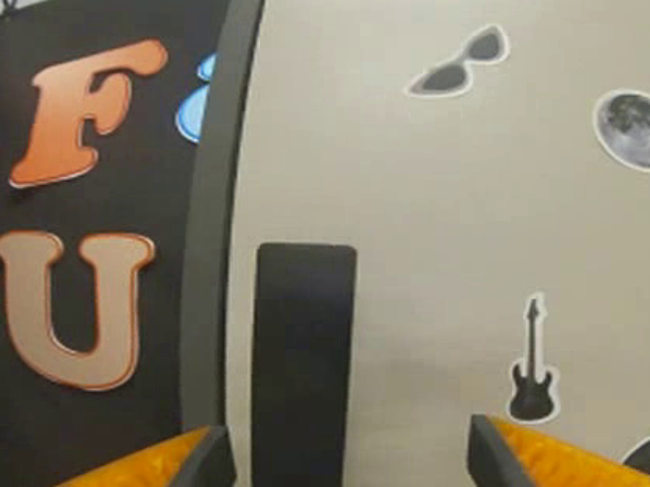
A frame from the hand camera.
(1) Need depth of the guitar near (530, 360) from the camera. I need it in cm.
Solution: 17.6
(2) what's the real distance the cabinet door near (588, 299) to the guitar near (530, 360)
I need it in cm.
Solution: 3.5
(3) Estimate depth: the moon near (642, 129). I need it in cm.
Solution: 18.6
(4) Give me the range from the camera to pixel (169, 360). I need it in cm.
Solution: 70.8
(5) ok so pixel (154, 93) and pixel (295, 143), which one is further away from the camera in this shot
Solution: pixel (154, 93)
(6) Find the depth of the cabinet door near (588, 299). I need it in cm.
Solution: 17.7
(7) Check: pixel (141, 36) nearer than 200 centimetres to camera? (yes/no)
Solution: yes
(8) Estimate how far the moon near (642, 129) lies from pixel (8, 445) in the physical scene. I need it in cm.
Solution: 102.8
